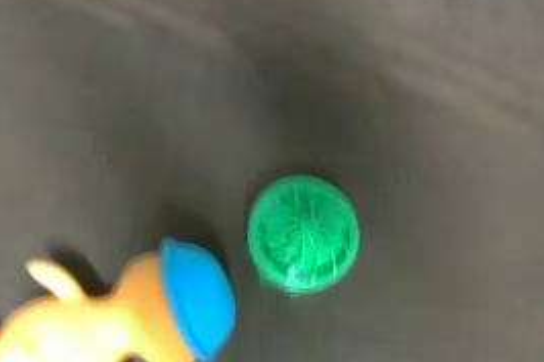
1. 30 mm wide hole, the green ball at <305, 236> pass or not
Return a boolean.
false
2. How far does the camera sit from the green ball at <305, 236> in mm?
302
